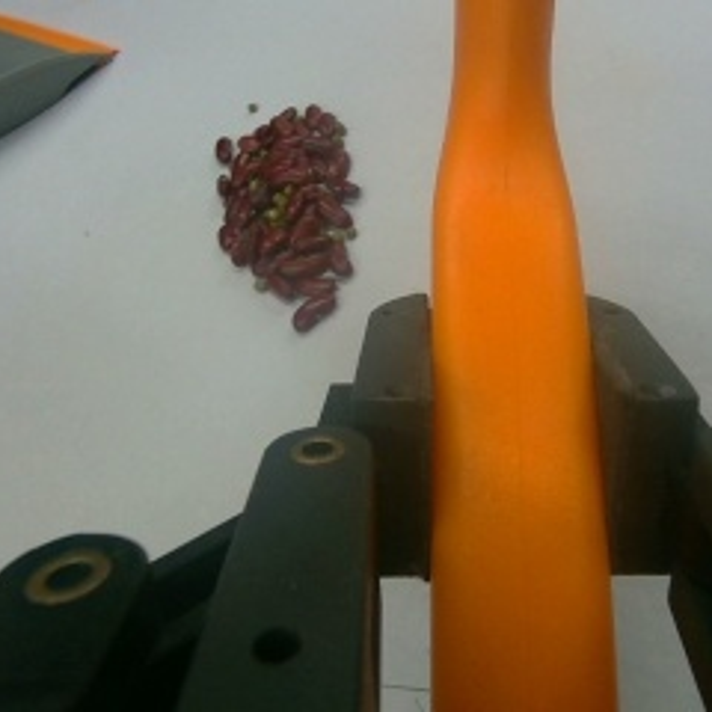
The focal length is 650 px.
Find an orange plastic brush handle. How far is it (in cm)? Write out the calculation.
Position in the image: (523, 597)
Opposite edges: (434, 355), (588, 355)
Apparent size = 588 − 434 = 154 px
Physical size ≈ 1.8 cm
Depth = focal length × physical size ÷ apparent size = 650 × 1.8 ÷ 154 = 7.6 cm
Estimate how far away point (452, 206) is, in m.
0.079
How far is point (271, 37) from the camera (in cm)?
32.8
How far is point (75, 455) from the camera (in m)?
0.219
